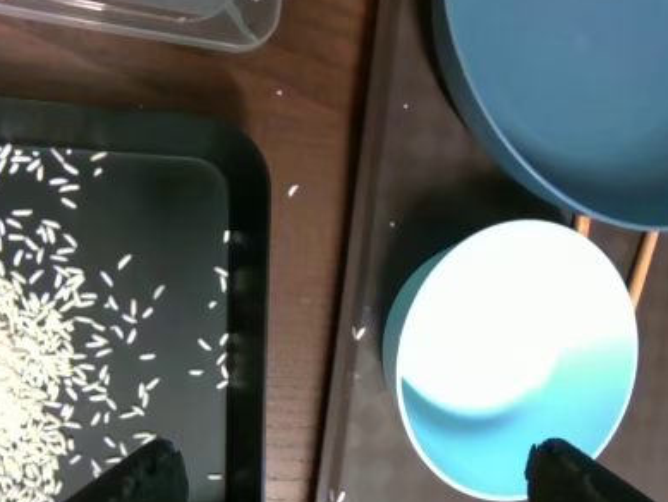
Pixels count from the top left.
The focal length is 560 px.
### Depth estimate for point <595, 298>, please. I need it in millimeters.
Approximately 254 millimeters

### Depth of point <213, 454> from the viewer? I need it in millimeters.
Approximately 240 millimeters

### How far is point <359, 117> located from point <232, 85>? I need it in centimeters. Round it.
Approximately 6 centimeters

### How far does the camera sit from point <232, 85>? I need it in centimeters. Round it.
Approximately 24 centimeters

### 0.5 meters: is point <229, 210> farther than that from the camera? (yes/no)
No

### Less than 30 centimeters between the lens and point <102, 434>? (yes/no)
Yes

